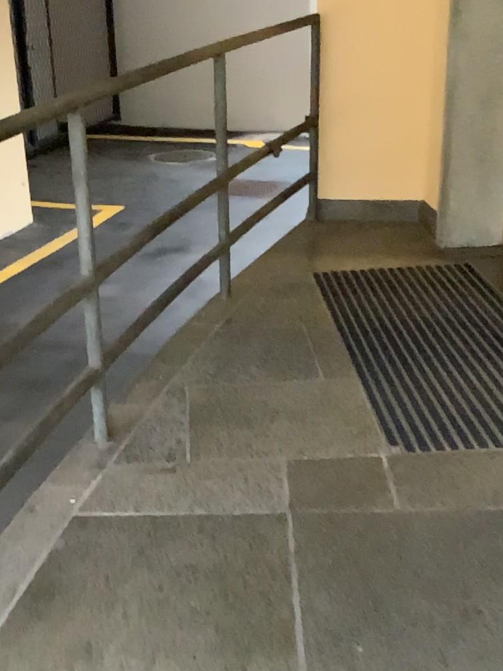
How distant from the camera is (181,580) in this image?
224 centimetres

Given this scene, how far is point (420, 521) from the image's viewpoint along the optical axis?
97.4 inches

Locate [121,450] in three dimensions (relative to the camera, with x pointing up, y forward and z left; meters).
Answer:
(-0.32, 2.86, 0.36)

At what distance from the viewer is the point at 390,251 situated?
15.4ft

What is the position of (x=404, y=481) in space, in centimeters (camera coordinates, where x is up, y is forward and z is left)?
(-36, 264, -38)

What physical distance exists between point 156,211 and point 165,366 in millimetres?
498

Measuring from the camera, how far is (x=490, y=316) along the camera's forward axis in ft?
12.6

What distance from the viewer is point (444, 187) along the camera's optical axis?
4689mm

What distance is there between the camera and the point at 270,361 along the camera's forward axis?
11.4 feet

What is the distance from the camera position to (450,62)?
4.62 m

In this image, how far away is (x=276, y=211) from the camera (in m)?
4.63

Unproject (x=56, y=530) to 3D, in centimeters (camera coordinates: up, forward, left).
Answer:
(-46, 245, 46)

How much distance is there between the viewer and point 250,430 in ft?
9.70
